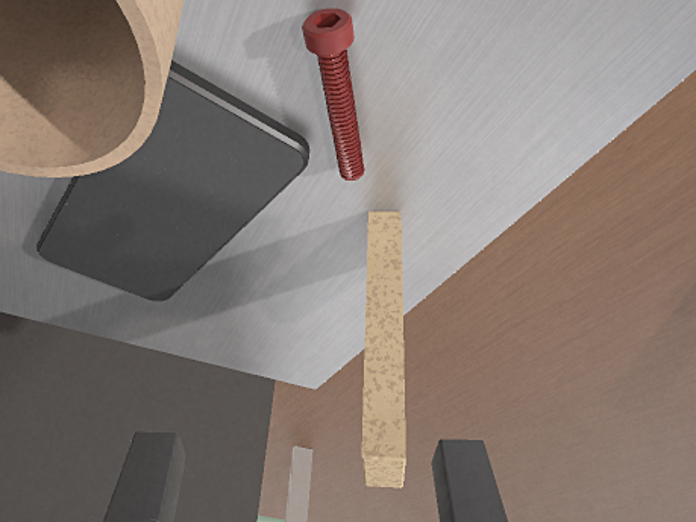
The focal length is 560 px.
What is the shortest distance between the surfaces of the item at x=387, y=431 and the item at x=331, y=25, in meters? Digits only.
0.03
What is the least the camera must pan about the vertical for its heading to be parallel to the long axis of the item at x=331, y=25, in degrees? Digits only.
9
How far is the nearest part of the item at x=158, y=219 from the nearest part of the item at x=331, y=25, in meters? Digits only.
0.01
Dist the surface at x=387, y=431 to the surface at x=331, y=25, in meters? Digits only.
0.13
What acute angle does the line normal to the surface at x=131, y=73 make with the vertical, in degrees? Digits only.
84
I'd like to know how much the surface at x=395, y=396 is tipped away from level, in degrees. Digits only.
90
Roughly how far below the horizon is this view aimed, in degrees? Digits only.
35
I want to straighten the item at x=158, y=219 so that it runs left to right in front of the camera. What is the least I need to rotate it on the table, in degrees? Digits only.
52
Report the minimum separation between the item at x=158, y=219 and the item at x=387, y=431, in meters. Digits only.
0.04
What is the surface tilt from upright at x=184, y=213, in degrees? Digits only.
90
